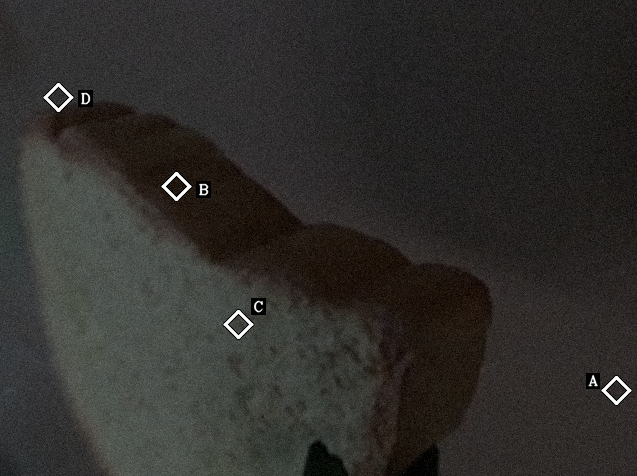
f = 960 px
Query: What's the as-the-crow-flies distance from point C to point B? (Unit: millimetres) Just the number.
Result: 34
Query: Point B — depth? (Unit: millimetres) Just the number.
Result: 183
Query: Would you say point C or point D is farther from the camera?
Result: point D
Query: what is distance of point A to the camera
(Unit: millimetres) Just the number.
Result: 351
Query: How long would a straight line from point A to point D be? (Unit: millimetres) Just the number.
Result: 316
